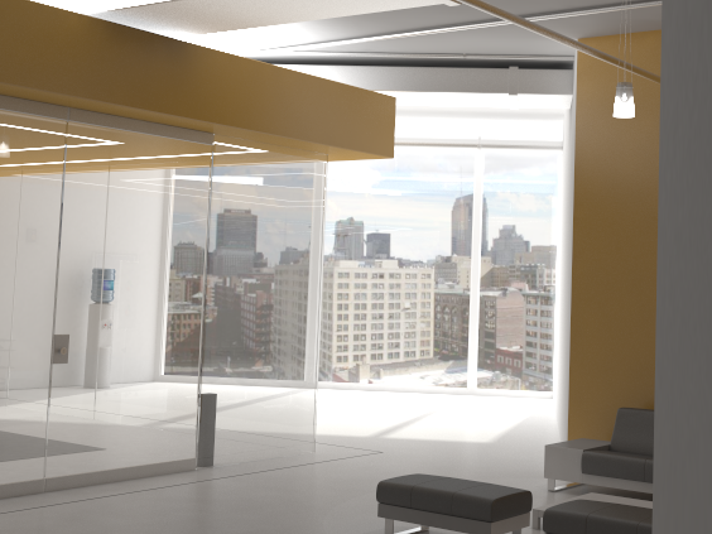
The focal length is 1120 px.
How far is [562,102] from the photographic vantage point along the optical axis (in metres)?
13.2

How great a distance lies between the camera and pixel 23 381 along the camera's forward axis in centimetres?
961

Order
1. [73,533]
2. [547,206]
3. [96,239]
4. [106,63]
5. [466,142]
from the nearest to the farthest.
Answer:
[73,533], [106,63], [96,239], [466,142], [547,206]

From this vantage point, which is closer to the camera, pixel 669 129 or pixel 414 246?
pixel 669 129

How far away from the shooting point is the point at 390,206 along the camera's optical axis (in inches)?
785

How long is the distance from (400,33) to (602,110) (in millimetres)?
2250

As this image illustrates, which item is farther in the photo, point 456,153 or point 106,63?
point 456,153

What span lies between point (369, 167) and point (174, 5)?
436 inches

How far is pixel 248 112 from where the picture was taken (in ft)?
35.5

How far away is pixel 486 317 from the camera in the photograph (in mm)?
19613

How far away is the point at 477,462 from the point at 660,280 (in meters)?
8.90

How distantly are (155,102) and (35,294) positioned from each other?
193cm

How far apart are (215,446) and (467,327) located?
356 inches

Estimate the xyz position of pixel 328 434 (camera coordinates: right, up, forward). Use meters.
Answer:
(-0.32, -2.05, 13.94)

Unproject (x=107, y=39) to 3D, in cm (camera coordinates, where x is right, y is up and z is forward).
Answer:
(-209, 192, 952)

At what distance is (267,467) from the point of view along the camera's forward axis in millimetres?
11358

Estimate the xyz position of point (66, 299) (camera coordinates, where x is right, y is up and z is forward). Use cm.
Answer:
(-249, -27, 991)

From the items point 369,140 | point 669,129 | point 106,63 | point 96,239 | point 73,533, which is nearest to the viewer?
point 669,129

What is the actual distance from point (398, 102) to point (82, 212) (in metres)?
5.01

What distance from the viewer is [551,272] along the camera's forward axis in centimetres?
1945

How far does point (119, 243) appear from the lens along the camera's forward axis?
33.9 feet

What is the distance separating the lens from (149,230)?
10.6 meters
